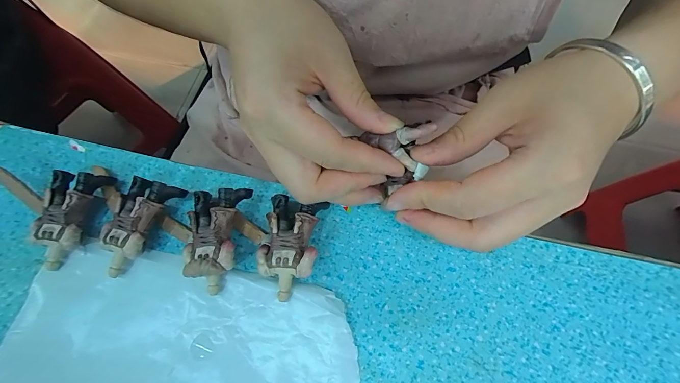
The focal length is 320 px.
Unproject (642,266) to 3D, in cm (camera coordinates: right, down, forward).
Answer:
(17.5, 4.3, 18.3)

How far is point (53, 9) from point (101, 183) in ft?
3.26

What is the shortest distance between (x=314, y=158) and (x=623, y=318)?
7.41 inches

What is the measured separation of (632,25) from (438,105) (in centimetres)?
13.7

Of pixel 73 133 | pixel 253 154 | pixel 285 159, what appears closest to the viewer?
pixel 285 159

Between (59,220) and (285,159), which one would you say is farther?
(59,220)

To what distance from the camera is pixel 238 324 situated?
0.18 meters

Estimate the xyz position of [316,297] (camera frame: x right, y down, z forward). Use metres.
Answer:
(-0.013, 0.060, 0.179)

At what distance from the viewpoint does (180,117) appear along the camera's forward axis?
1.06 metres

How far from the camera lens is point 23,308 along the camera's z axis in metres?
0.18

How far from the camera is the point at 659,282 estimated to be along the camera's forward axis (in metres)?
0.18

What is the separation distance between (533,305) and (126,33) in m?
1.51

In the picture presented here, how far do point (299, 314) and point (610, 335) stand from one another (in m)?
0.17

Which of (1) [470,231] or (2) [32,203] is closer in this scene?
(1) [470,231]

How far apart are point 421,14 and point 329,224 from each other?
13.1 centimetres

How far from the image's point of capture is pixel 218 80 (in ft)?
1.22

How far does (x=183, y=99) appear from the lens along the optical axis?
1097mm

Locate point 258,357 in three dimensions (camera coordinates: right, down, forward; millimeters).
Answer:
(-44, 90, 171)

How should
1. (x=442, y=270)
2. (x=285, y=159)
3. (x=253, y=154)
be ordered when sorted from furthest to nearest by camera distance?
(x=253, y=154) > (x=442, y=270) > (x=285, y=159)

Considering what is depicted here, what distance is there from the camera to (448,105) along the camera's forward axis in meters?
0.29

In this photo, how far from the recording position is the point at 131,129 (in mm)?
1174

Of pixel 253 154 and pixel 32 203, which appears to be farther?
pixel 253 154

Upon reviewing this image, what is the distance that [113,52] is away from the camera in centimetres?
103.2
